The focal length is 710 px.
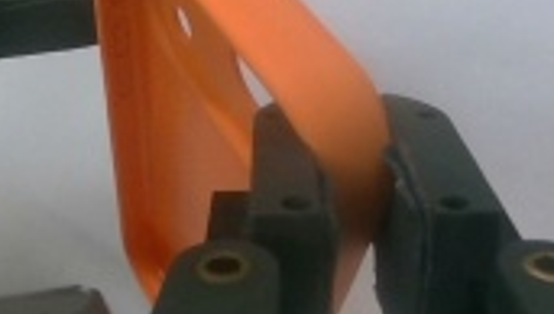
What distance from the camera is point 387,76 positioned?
28.4 centimetres

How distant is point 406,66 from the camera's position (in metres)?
0.282

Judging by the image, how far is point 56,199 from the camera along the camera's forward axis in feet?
1.062

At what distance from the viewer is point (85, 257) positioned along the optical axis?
0.978 ft

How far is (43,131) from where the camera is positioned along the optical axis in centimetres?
35.3

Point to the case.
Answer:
[196,27]

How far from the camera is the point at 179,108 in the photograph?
0.154m
